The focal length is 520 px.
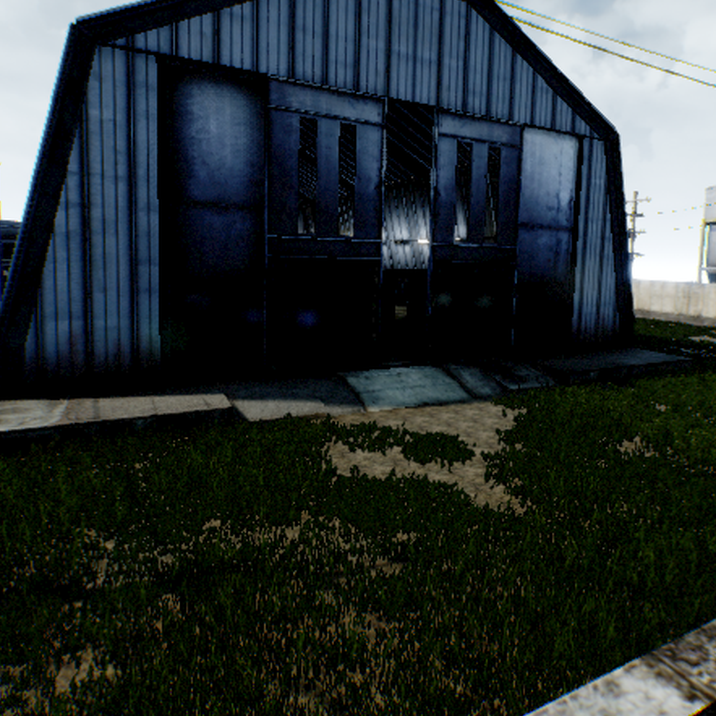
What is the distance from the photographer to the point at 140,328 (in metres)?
17.2

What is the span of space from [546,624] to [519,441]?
24.8 ft

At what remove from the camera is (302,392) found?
1783cm

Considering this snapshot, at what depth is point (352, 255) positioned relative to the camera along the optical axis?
1963cm

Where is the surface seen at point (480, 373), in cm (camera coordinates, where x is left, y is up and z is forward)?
(-507, -55, 2121)

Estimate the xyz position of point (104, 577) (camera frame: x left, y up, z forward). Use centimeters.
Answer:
(393, -337, 872)

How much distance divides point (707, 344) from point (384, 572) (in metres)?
32.8

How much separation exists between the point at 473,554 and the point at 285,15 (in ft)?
58.3

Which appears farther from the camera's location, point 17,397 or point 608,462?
point 17,397

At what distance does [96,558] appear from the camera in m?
9.08

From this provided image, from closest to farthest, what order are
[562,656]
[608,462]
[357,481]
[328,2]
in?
[562,656] < [357,481] < [608,462] < [328,2]

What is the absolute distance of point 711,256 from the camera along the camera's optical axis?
4667 cm

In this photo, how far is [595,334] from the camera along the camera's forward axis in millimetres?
26193

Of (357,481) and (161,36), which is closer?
(357,481)

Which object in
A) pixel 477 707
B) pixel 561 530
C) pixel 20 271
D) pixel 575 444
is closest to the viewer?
pixel 477 707

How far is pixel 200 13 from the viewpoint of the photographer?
15908mm

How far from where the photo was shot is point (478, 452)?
14021 mm

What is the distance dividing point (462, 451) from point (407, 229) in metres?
33.9

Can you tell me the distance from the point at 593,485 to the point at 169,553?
330 inches

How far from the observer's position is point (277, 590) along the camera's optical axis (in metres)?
8.25

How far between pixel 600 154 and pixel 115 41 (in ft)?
70.0

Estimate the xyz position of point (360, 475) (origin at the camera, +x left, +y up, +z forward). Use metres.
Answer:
(-0.09, -2.69, 12.54)

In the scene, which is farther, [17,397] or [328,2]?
[328,2]
